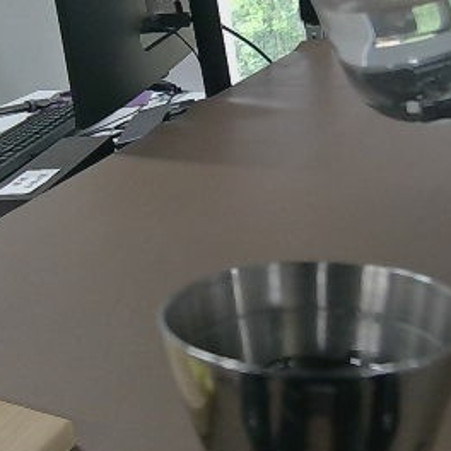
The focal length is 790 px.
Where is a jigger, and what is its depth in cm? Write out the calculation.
Position in the image: (296, 410)
Endpoints: (192, 416), (441, 416)
Size in the image = 441 - 192 = 249 px
Actual size ≈ 3.3 cm
Depth = focal length · actual size / size in the image = 790 · 3.3 / 249 = 10.5 cm
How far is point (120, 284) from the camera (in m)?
0.615
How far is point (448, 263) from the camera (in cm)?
57.8
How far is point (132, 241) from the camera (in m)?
0.689
